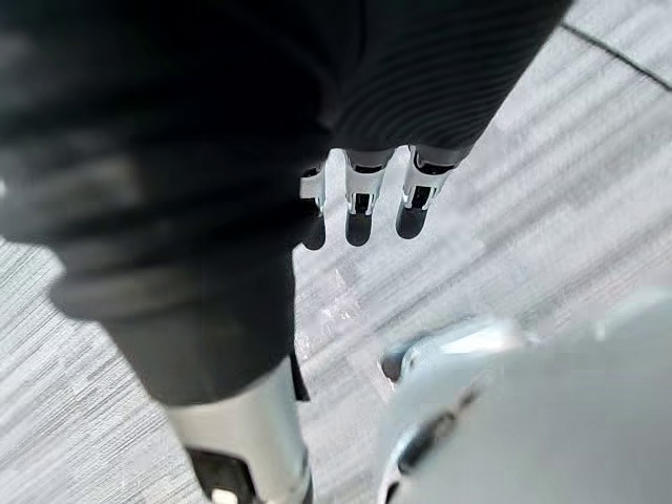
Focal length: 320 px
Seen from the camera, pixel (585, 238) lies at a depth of 19.1 in.
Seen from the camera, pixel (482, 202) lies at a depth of 20.8 in.
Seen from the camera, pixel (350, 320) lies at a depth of 22.1 in.
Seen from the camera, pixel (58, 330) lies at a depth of 28.8 in.
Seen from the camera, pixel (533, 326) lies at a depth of 19.0 in.
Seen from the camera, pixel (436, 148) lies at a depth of 4.8 in.
